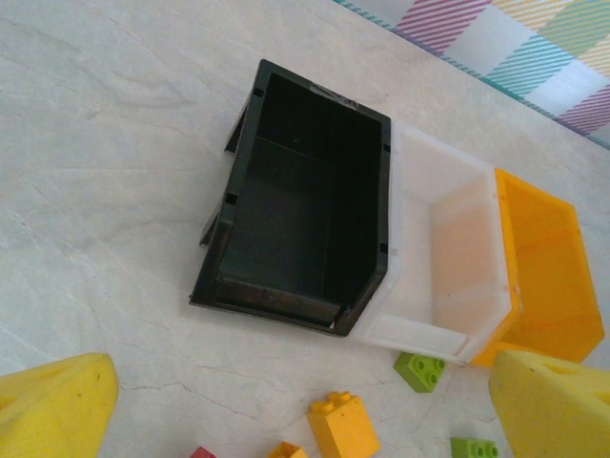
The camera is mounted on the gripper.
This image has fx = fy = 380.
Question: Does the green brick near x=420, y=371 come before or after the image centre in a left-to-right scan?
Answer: after

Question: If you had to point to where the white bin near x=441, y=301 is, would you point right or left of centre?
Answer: right

